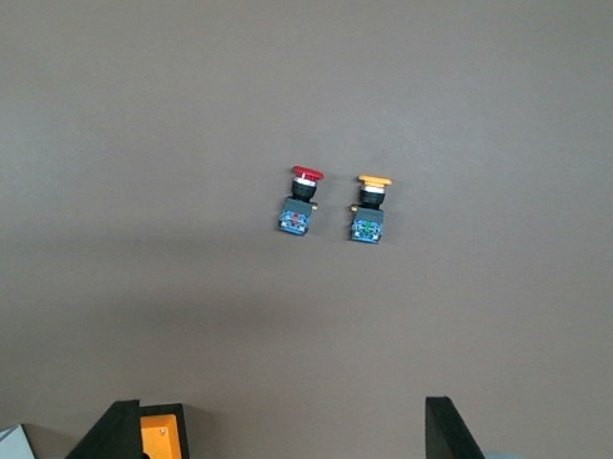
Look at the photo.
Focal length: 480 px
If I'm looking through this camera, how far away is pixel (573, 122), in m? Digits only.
0.571
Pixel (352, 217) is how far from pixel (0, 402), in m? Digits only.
0.510
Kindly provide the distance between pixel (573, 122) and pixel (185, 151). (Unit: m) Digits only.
0.468
